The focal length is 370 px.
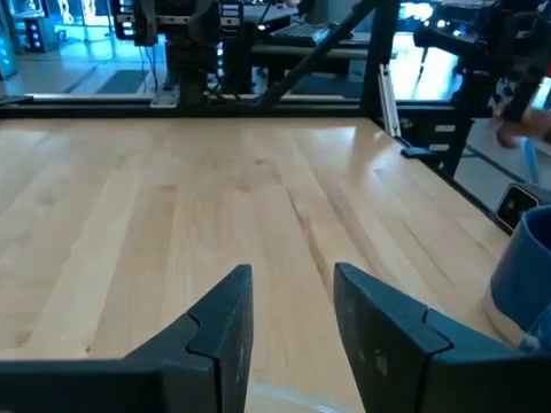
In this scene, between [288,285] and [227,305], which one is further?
[288,285]

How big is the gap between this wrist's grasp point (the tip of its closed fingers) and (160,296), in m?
0.229

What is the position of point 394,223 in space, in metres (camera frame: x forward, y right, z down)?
(0.430, 0.135, 0.019)

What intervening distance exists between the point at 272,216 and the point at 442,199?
22.6cm

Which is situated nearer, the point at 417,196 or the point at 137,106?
the point at 417,196

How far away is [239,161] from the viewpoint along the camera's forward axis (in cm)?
55.4

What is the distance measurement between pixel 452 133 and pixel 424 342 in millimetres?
858

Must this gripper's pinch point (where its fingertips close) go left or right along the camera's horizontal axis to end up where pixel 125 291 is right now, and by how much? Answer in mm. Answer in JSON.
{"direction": "left", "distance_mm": 132}

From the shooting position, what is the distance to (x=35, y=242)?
35.8 centimetres

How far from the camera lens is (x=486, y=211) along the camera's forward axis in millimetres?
459

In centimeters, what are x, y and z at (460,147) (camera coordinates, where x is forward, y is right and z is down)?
(82.3, 40.0, -12.8)

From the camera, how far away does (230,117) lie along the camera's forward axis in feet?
2.401

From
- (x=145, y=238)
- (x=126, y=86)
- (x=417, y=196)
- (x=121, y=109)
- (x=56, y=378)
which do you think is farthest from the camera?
(x=126, y=86)

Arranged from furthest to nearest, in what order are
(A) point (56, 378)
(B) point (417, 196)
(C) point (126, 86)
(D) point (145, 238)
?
(C) point (126, 86) → (B) point (417, 196) → (D) point (145, 238) → (A) point (56, 378)

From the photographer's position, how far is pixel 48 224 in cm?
38.6

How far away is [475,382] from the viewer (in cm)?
4.9

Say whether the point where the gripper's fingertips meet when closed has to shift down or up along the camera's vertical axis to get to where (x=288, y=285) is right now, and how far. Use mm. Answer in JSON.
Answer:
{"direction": "down", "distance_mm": 50}

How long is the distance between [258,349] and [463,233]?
276 mm

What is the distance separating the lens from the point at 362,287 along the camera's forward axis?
0.088 m

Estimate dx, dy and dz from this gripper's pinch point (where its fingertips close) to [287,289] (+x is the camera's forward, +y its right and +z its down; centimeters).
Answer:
(21.5, 0.6, 5.2)

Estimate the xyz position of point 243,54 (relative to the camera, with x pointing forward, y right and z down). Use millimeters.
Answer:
(1106, -95, -453)

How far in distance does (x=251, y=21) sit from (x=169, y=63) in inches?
20.99

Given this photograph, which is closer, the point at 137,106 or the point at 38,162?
the point at 38,162

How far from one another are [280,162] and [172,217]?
0.684ft

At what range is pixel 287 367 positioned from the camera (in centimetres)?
25.7

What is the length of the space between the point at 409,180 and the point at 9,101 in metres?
0.740

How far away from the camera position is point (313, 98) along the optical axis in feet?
2.710
